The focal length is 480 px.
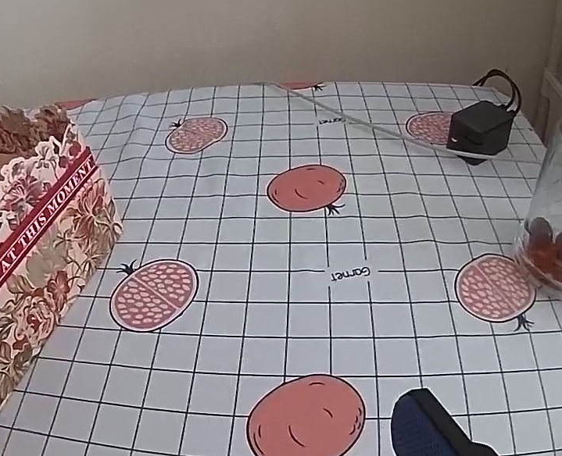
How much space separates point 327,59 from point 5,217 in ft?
1.54

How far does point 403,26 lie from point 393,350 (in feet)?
1.43

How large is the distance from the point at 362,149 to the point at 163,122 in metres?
0.22

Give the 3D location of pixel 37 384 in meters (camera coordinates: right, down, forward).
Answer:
(-0.164, 0.108, 0.285)

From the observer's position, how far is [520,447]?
0.25 metres

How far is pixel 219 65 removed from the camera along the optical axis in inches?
24.10

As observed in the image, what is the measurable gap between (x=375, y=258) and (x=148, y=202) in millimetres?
205

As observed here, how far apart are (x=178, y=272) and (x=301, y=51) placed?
0.38 metres

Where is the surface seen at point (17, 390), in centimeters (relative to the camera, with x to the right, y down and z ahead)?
(-17.8, 11.3, 28.1)

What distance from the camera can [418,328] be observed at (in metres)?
0.32

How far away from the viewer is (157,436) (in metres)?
0.26

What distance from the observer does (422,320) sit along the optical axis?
1.050ft

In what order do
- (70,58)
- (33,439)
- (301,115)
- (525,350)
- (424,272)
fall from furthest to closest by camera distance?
(70,58) > (301,115) > (424,272) > (525,350) > (33,439)

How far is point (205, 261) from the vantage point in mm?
367

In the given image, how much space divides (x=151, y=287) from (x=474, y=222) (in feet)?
0.89

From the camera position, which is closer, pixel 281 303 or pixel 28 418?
pixel 28 418

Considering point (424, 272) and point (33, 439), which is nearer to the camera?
point (33, 439)

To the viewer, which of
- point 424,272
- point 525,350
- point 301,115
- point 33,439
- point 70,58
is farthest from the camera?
point 70,58

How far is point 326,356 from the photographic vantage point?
0.993 feet

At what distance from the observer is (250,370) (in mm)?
296

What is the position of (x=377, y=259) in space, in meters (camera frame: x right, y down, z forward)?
(0.075, 0.023, 0.362)

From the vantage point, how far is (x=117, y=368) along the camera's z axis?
29.7 centimetres

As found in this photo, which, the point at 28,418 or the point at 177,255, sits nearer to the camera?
the point at 28,418
